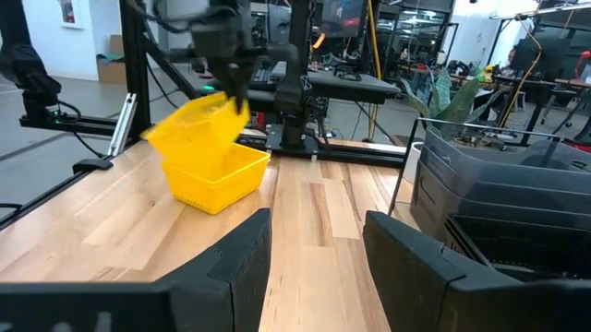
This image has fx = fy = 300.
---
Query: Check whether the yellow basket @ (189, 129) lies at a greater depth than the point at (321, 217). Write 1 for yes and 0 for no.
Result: 0
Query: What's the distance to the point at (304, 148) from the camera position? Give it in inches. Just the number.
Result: 28.0
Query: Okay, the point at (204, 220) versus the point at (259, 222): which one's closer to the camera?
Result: point at (259, 222)
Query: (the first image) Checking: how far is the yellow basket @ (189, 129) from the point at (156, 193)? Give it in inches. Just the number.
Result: 5.9
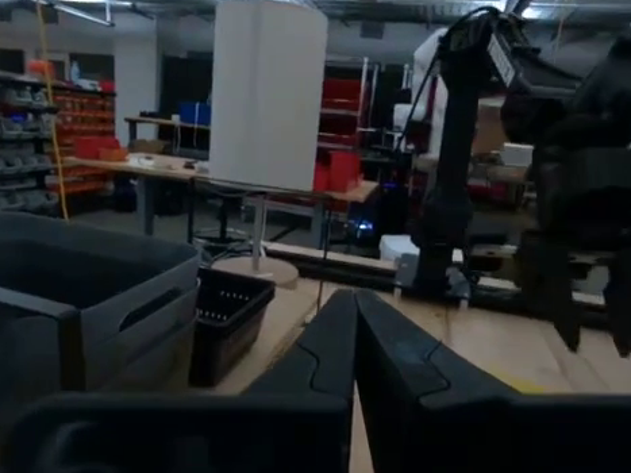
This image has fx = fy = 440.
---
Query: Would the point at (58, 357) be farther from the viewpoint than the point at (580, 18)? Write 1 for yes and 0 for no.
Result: 0
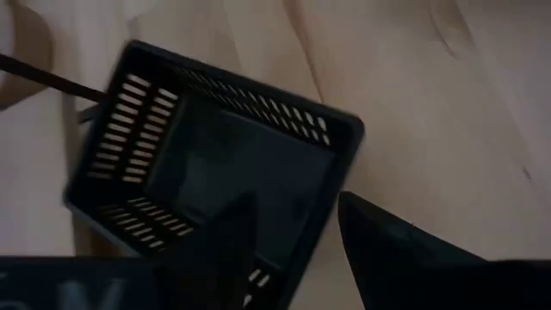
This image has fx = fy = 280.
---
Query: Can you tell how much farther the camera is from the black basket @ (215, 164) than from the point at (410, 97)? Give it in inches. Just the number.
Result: 1.3
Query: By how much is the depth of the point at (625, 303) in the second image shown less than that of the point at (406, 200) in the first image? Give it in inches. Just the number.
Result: 7.2
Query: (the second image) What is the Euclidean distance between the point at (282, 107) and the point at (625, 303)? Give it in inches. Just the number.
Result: 18.3
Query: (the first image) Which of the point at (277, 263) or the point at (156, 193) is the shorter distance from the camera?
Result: point at (277, 263)
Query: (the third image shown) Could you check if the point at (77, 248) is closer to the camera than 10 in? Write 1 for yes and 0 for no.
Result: 1
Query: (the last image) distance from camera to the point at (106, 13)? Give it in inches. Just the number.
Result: 10.0
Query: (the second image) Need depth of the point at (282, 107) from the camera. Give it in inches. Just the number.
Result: 24.2
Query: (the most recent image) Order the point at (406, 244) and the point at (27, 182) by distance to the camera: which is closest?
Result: point at (406, 244)
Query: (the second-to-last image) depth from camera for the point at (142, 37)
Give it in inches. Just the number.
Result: 184.0
